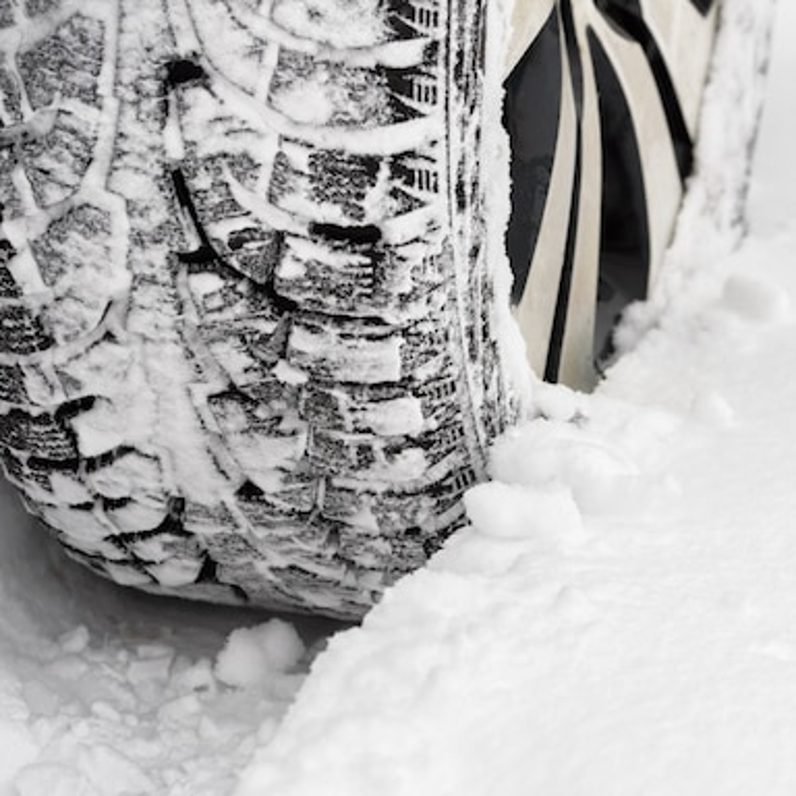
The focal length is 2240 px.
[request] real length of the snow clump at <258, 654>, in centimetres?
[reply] 3.6 cm
